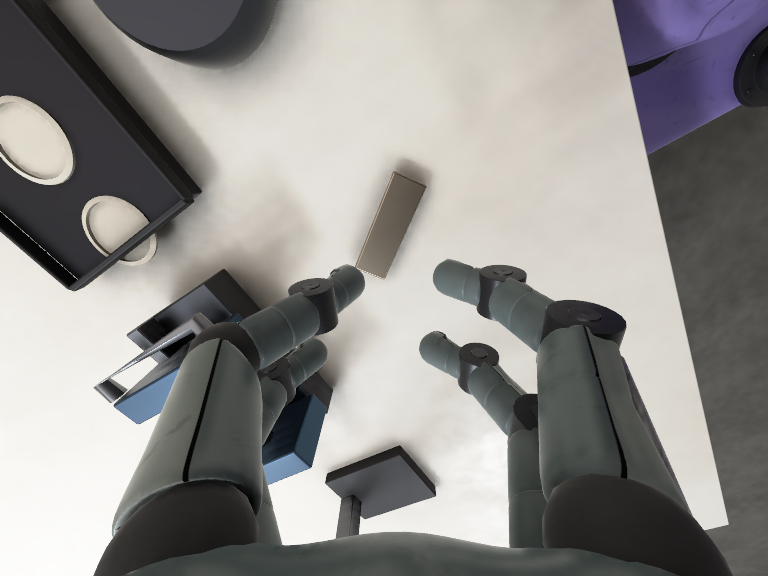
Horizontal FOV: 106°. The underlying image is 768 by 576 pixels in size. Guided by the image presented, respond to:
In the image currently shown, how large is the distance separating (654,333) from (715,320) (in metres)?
1.305

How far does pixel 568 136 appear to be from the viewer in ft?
0.738

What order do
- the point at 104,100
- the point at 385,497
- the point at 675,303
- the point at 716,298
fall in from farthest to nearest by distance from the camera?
the point at 716,298, the point at 385,497, the point at 675,303, the point at 104,100

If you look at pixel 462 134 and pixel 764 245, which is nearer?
pixel 462 134

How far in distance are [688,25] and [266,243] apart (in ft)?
1.361

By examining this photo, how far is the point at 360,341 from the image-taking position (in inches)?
12.27

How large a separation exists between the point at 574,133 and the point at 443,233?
0.123 meters

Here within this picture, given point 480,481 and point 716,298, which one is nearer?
point 480,481

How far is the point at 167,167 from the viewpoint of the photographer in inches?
8.73

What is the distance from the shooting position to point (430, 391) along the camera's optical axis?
0.339 m

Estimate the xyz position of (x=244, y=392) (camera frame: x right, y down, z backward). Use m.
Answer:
(-0.030, 0.022, -0.062)

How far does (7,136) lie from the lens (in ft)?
0.717

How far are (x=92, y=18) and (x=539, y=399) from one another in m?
0.347

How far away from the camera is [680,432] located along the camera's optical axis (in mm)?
357

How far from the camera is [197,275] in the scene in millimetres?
283

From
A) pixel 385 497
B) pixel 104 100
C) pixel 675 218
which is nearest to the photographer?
pixel 104 100

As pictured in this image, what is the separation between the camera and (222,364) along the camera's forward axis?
0.066 meters

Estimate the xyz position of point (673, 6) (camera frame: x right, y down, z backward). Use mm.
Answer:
(242, -235, -243)

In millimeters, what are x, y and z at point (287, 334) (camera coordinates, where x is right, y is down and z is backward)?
(-30, 14, -89)

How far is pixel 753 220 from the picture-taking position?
962mm

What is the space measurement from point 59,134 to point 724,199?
5.027 feet

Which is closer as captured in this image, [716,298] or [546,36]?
[546,36]

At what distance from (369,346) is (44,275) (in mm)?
331
